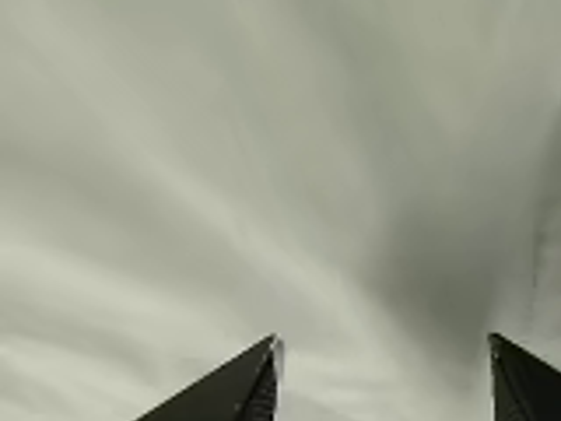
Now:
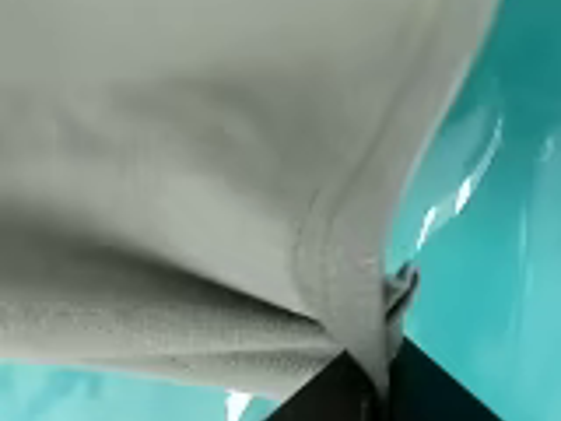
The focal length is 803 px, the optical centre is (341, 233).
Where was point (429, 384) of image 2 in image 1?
on the gripper
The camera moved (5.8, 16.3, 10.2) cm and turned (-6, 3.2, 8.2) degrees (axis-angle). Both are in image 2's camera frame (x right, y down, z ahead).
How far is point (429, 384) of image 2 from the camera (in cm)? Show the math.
Match in image 1: it moves with the camera, so can't triangulate
Depth by eye ≈ 16.3 cm
